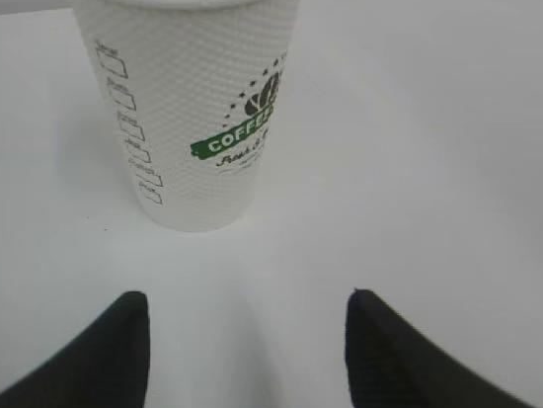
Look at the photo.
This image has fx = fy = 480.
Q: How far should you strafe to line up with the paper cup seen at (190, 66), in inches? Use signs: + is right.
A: -0.7
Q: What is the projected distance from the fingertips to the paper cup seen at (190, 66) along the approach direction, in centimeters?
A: 4.7
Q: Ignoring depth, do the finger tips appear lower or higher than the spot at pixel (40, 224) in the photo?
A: lower
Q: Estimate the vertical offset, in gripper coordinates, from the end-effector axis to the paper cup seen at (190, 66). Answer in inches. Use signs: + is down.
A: -2.3
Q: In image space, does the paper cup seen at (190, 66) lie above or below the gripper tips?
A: above
